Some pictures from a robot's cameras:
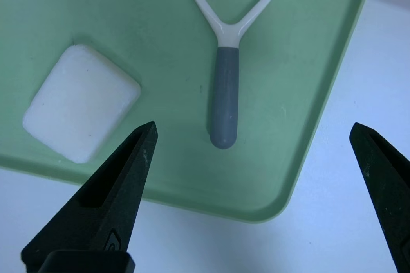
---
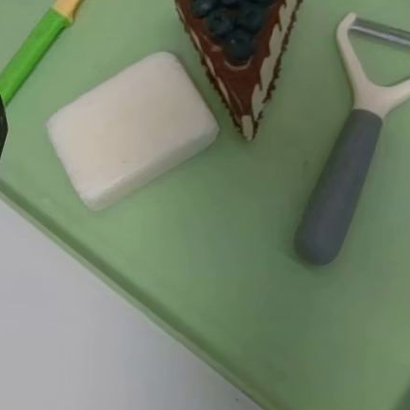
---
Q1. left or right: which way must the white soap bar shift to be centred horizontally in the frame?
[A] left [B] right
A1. B

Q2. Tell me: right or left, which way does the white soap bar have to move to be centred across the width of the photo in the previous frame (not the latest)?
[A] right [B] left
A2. A

